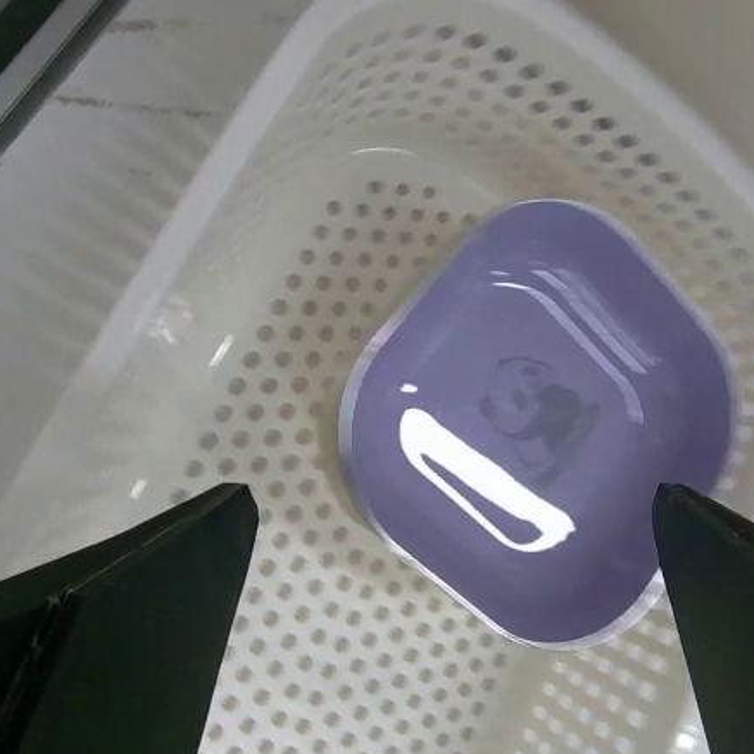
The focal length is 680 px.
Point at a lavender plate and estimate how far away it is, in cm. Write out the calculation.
Location: (547, 383)
Edge pixels: (423, 568), (675, 293)
Apparent size = √((675 - 423)² + (568 - 293)²) = 373 px
Real size ≈ 14.5 cm
Distance from the camera = focal length · real size / apparent size = 680 · 14.5 / 373 = 26.4 cm
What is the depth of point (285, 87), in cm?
19.2
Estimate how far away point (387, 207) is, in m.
0.29
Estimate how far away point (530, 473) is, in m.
0.28
